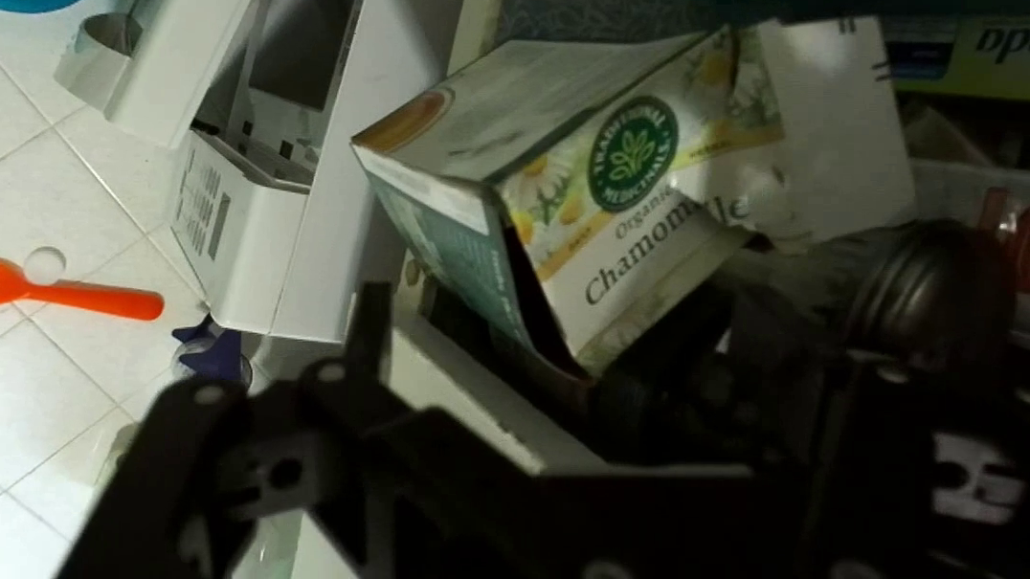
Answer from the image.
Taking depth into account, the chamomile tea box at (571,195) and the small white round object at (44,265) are 50.9 centimetres apart.
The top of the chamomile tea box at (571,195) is 49.0 centimetres above the countertop.
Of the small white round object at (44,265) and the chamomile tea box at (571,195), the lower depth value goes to the chamomile tea box.
